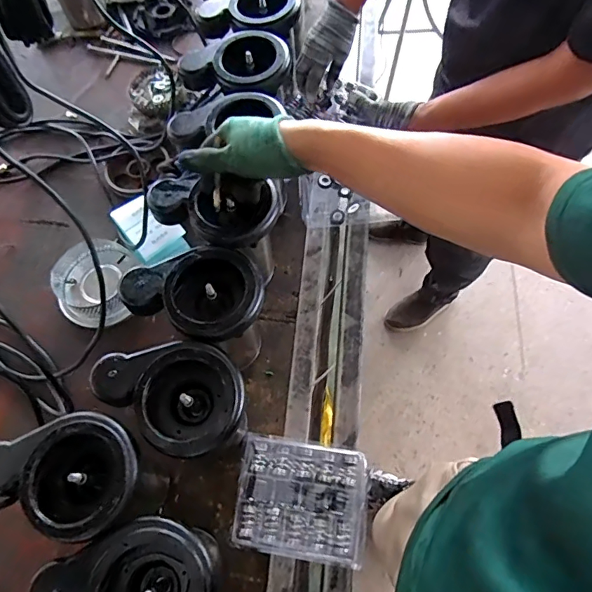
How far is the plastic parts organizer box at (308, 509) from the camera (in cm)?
59.6
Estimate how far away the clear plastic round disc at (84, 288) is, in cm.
73.0
